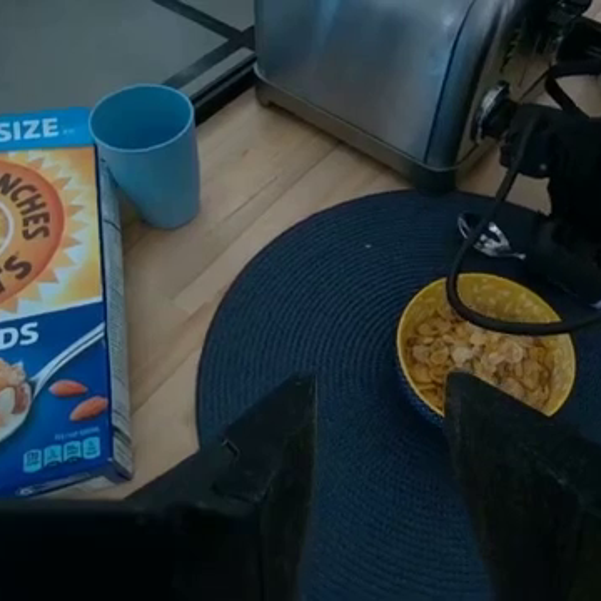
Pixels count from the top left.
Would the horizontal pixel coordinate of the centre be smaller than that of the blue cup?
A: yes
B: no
B: no

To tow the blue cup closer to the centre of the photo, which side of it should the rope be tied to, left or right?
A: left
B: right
B: right

